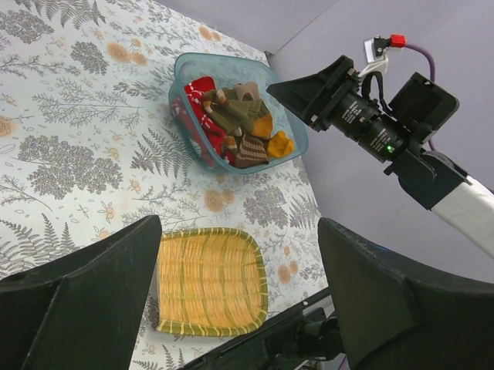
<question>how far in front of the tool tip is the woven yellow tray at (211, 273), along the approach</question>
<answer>Approximately 12.7 centimeters.</answer>
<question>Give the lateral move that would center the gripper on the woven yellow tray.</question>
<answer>Left 4.7 centimeters.</answer>
